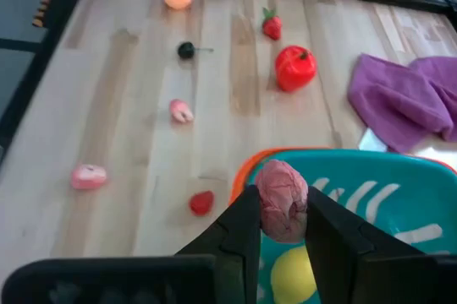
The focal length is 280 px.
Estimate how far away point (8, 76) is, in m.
0.332
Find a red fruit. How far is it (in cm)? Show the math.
Pixel: (200, 202)
Edges: (189, 203), (212, 203)
Apparent size = 212 - 189 = 23 px
Physical size ≈ 2.4 cm
Depth = focal length × physical size / apparent size = 280 × 2.4 / 23 = 29.2 cm
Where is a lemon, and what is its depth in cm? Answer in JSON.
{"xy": [291, 279], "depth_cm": 24.3}
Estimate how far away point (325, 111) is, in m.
0.399
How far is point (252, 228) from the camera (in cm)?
7.2
